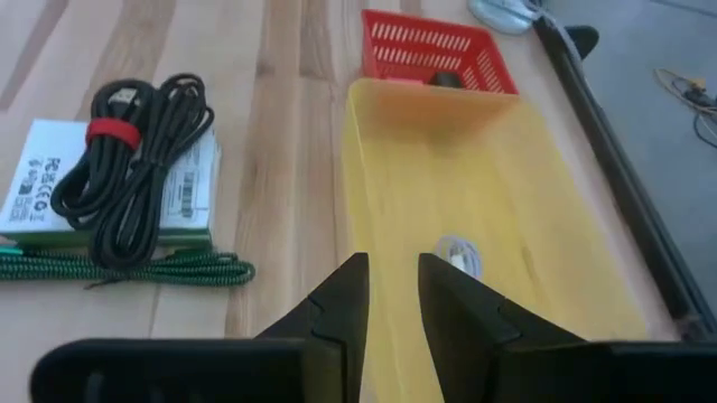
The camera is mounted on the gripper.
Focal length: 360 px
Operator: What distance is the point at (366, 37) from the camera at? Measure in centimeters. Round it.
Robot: 36cm
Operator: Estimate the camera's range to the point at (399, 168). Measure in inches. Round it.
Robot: 14in
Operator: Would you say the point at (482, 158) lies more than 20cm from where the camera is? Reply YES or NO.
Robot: YES
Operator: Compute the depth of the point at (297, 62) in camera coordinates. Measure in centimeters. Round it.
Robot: 39cm
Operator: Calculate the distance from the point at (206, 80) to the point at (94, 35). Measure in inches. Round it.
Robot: 4in
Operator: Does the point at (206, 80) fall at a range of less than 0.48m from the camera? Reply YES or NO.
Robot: YES
